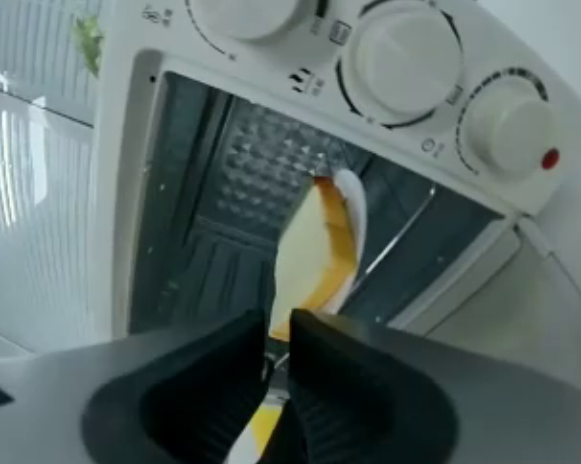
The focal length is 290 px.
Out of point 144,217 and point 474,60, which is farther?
point 144,217

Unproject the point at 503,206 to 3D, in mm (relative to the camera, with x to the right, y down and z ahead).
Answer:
(130, -11, 157)

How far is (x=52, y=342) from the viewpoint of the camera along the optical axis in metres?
0.884

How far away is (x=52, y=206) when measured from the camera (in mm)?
502

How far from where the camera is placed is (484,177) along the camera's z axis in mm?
137

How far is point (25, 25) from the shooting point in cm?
28.3

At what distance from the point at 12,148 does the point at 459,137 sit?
0.706 m

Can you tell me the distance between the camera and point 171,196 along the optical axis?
8.84 inches

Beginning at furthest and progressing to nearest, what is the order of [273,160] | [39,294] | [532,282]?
[39,294]
[273,160]
[532,282]

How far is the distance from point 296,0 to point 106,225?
16.2 cm

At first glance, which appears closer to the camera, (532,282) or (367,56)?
(367,56)

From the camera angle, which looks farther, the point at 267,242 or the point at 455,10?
the point at 267,242

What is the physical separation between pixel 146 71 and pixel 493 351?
269 millimetres

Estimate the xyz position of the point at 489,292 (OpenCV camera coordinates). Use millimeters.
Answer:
(146, 49, 196)

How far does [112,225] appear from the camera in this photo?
0.527ft

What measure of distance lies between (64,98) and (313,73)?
494 millimetres

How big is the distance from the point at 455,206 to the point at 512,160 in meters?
0.069

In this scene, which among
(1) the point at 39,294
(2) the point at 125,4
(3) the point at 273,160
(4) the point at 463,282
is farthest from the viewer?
(1) the point at 39,294

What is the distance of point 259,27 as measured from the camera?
0.260ft

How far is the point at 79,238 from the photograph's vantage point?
55.7 cm

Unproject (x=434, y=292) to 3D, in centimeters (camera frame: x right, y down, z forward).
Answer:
(11.2, 5.0, 22.0)

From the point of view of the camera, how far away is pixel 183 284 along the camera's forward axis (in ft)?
1.317

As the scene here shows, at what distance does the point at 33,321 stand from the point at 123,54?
45.47 inches
